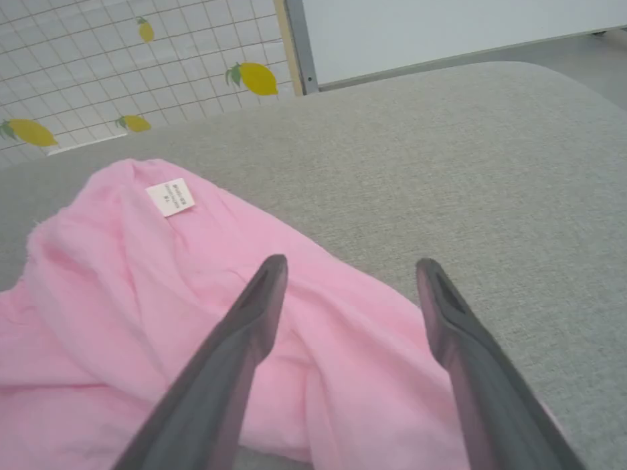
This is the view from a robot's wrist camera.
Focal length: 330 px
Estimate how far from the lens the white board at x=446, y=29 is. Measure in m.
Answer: 0.884 metres
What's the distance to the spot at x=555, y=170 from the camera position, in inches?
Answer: 9.3 inches
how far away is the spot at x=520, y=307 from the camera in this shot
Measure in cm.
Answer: 17.3 centimetres
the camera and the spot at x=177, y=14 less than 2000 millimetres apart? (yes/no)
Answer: yes
